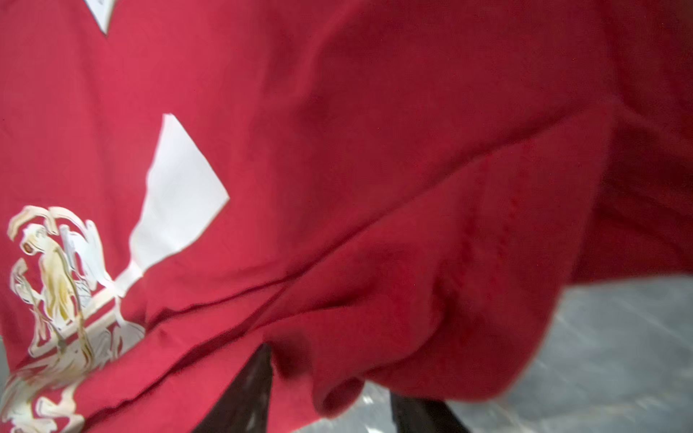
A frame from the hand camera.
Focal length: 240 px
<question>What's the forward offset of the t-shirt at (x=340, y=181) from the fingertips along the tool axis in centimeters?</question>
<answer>2.2 cm.</answer>
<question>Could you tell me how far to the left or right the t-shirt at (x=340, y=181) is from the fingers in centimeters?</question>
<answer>Right: 0.4 cm.</answer>
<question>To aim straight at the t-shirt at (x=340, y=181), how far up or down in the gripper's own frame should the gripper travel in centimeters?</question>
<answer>Up: 5.9 cm.</answer>
